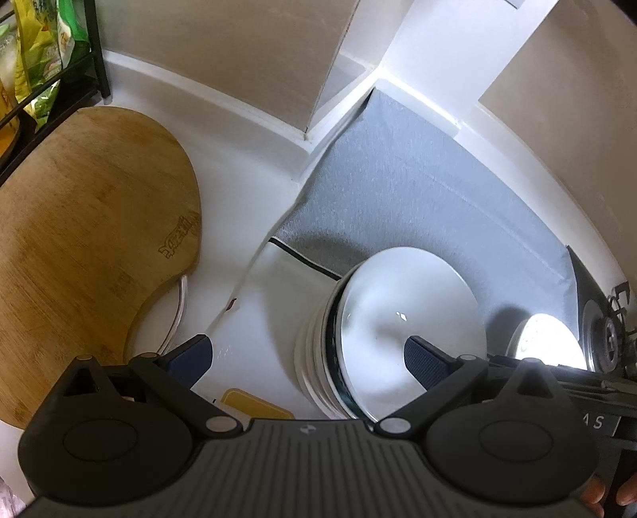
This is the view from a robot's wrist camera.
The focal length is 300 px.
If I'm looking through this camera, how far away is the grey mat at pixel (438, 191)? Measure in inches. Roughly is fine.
roughly 14 in

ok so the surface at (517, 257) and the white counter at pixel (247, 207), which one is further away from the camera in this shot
the surface at (517, 257)

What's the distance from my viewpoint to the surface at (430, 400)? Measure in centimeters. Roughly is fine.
roughly 7 cm

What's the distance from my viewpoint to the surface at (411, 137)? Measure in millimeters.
roughly 375 mm

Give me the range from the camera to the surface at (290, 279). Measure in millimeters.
roughly 263 mm

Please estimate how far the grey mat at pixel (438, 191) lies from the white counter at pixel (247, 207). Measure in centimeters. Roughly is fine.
roughly 24 cm

